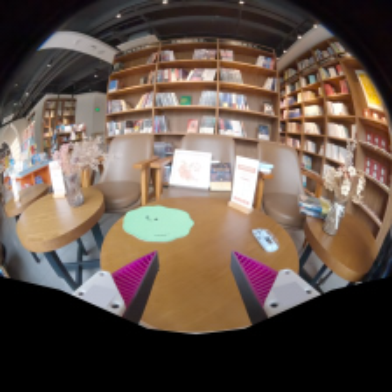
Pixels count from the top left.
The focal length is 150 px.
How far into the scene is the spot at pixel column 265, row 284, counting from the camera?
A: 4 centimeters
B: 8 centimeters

B

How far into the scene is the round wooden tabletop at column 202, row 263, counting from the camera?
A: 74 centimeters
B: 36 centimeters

B

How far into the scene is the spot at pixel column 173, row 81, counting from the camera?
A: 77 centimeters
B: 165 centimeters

B

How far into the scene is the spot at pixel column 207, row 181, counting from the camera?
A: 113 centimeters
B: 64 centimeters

A

